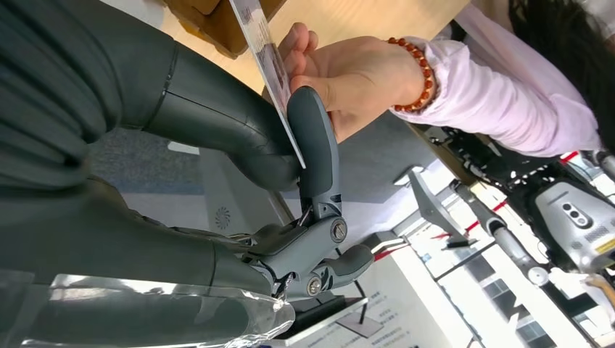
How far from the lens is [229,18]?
25.9cm

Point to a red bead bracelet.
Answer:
[427,73]

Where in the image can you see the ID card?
(269,65)
